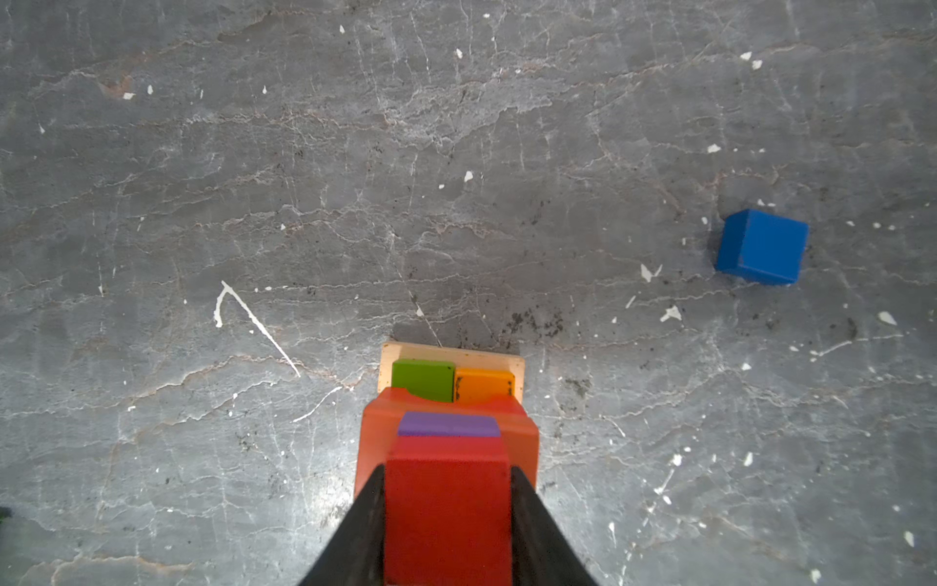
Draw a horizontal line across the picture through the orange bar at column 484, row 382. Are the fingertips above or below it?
In the picture, the fingertips are below the orange bar at column 484, row 382.

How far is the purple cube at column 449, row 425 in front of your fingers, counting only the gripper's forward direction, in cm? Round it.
Measured along the approach axis, the fingertips are short of the purple cube at column 449, row 425 by 1 centimeter.

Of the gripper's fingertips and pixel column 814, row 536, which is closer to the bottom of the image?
Pixel column 814, row 536 is nearer the bottom of the image than the gripper's fingertips.

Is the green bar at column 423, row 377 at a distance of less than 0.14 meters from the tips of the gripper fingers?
Yes.

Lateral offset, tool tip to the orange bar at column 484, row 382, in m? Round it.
To be in line with the orange bar at column 484, row 382, the fingertips should slide 0.02 meters to the right.

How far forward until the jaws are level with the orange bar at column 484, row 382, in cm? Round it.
The orange bar at column 484, row 382 lies ahead of the gripper tips, along the gripper axis, by 6 centimeters.

